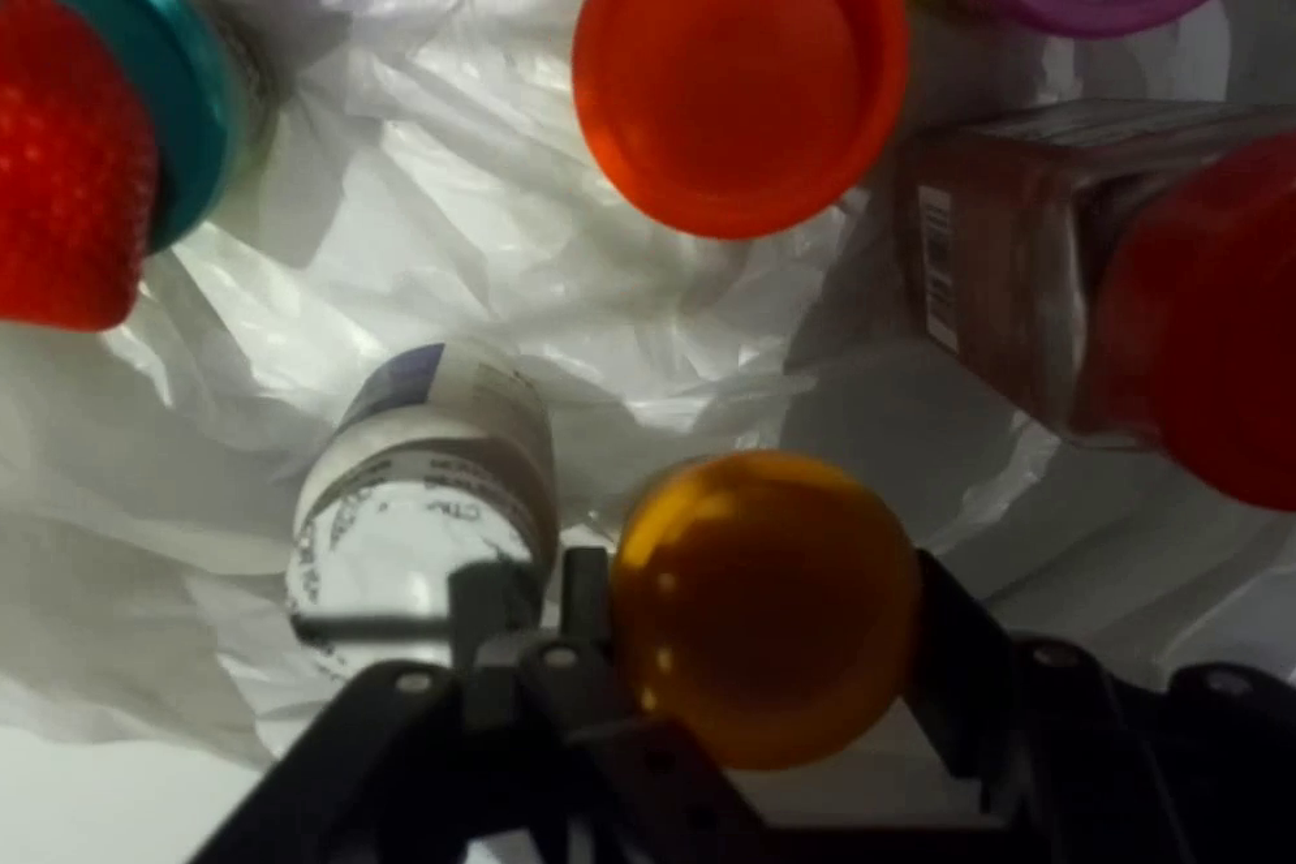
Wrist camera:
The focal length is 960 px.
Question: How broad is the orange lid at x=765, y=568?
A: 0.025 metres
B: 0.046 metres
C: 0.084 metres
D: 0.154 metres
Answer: B: 0.046 metres

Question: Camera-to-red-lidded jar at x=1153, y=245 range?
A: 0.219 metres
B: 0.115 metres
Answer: B: 0.115 metres

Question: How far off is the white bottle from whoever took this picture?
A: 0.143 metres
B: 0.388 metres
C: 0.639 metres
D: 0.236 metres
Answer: A: 0.143 metres

